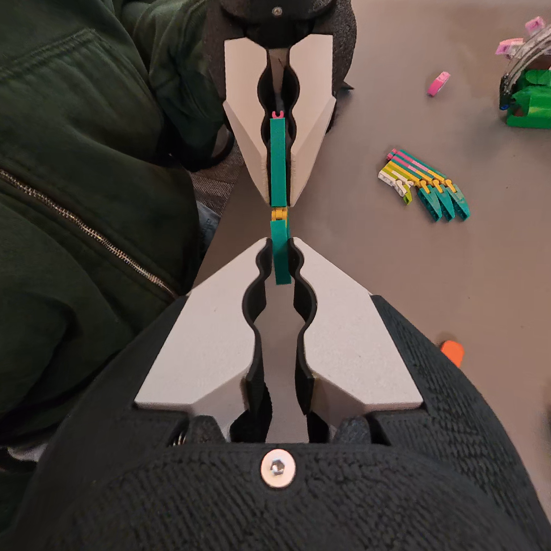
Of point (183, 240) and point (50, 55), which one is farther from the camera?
Point (183, 240), it's more distant.

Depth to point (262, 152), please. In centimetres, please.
Looks like 15.4 centimeters.

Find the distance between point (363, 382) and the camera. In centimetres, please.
I'd estimate 6.9 centimeters.

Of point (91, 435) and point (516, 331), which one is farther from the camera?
It would be point (516, 331).

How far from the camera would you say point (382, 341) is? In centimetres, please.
Close to 7.9 centimeters.

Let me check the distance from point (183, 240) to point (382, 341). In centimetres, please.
roughly 25.9 centimeters

